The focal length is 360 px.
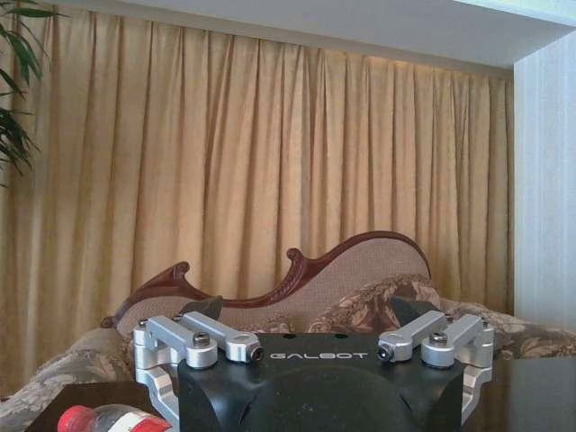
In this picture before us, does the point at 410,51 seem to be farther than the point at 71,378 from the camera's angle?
Yes

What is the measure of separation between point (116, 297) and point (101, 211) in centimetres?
51.2

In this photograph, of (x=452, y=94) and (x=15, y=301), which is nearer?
(x=15, y=301)

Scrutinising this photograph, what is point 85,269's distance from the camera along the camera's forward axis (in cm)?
206.3

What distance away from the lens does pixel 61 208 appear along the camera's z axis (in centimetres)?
203.2

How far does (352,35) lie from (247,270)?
5.248 ft

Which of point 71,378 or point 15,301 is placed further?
point 15,301

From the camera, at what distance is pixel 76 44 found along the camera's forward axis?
2.071 metres

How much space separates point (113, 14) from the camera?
211.7 centimetres

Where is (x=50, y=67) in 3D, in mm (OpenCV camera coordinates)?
(-1378, -889, 2036)

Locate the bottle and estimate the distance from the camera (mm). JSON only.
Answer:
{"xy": [112, 419], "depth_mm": 346}

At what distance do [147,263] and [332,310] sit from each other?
47.06 inches

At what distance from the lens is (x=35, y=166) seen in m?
1.993

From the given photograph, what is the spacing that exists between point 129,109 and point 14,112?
0.566 m

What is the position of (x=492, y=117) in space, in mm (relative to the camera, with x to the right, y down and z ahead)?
(1610, -816, 2786)

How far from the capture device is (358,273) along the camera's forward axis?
182.3 centimetres

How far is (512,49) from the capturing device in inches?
86.97

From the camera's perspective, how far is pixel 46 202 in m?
2.012
